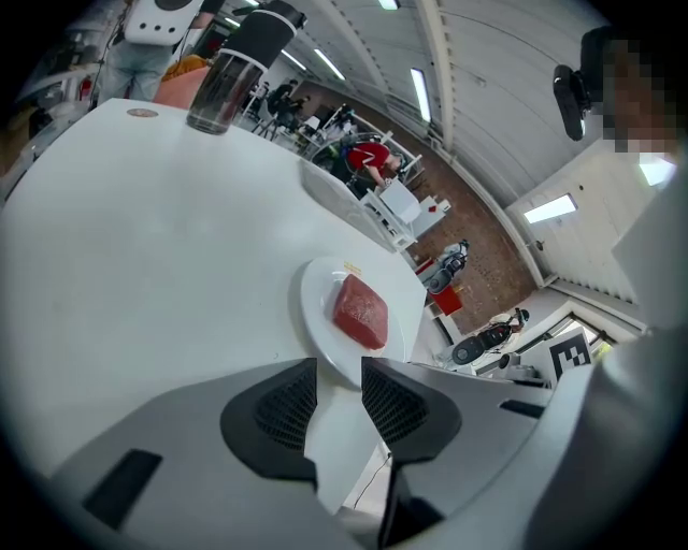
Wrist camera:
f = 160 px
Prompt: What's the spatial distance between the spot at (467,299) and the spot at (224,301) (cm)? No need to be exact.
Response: 422

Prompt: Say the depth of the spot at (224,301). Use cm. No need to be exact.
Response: 9

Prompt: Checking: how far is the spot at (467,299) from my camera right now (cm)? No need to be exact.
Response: 313

